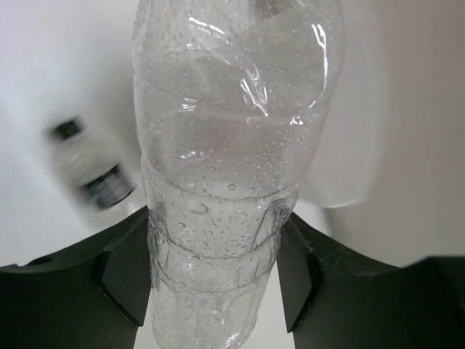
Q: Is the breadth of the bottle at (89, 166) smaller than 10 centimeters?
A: yes
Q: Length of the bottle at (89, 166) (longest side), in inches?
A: 4.5 inches
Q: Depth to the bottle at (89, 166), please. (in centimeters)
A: 33.5 centimeters
